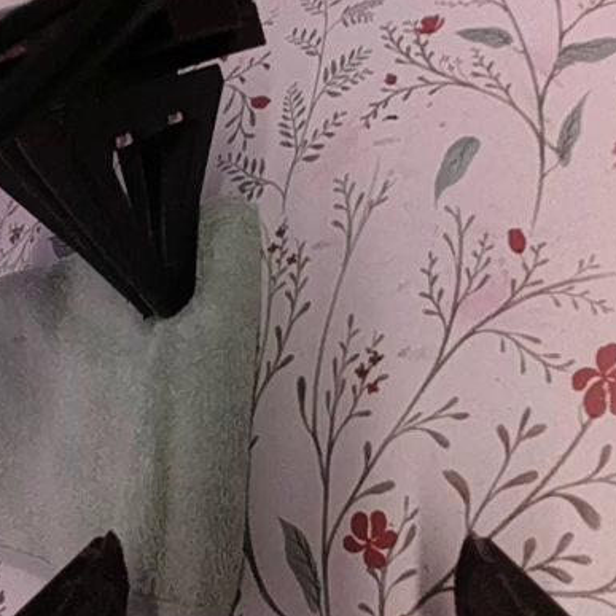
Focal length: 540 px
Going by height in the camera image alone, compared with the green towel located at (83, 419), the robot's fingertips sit lower.
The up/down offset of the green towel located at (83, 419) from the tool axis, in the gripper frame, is 4 centimeters down.
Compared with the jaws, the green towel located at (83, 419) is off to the left.
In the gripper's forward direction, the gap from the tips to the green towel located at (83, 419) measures 9 centimeters.
